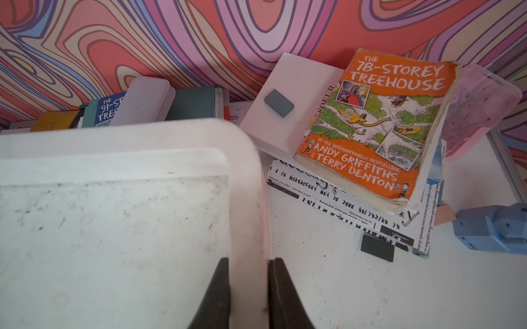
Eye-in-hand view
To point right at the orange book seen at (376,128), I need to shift 6 inches to the right and 1 inch up.
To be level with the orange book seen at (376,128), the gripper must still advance 7 inches.
